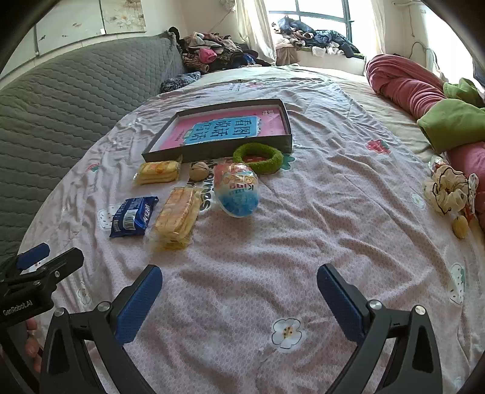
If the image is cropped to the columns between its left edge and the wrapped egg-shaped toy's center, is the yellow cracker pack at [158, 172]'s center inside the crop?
Yes.
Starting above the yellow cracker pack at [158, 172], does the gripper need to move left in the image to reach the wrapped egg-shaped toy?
No.
